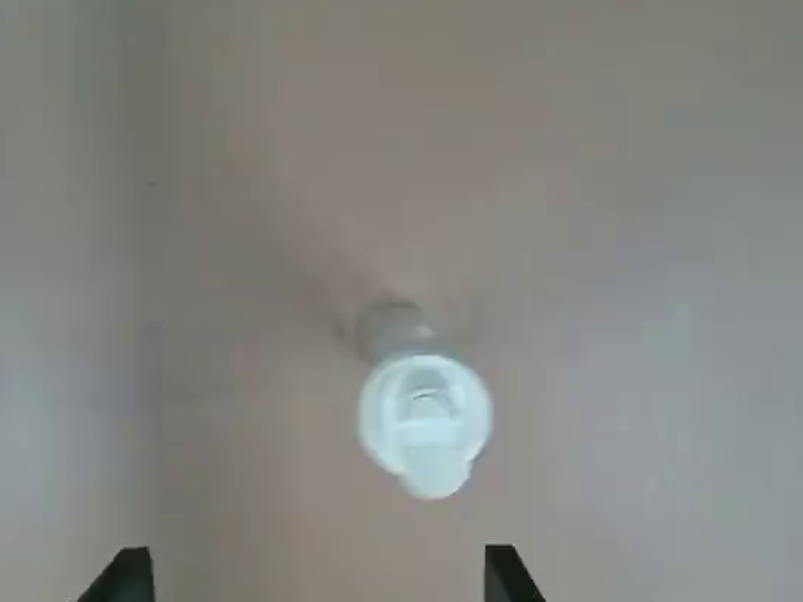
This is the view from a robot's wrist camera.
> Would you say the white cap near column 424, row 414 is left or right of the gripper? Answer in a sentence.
The lateral correction needed for the white cap near column 424, row 414 is to the right.
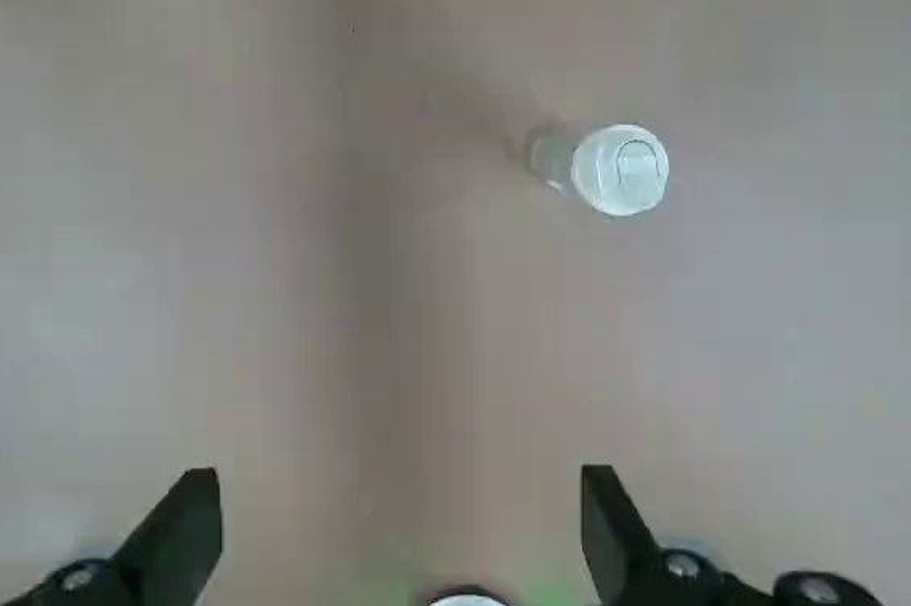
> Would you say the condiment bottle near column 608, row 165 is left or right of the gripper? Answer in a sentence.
The lateral correction needed for the condiment bottle near column 608, row 165 is to the right.
